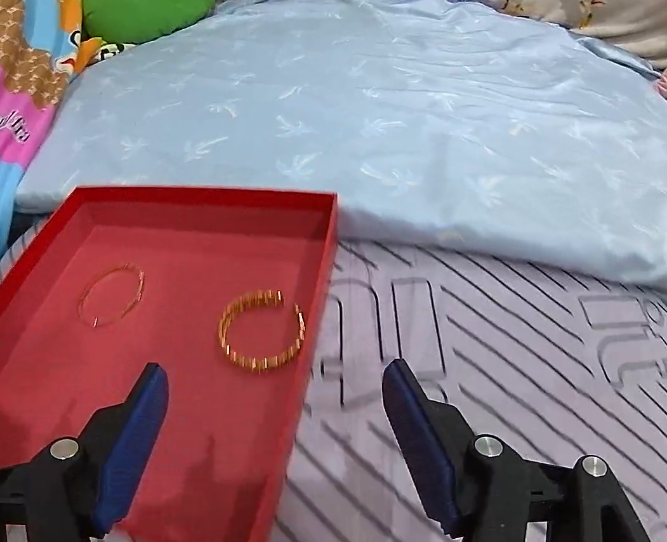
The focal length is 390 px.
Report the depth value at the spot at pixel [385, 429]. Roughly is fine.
8 inches

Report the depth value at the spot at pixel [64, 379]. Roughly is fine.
9 inches

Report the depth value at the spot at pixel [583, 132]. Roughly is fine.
15 inches

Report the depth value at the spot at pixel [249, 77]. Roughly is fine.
18 inches

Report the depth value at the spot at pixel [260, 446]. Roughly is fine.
8 inches

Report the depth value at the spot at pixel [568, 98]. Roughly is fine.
18 inches

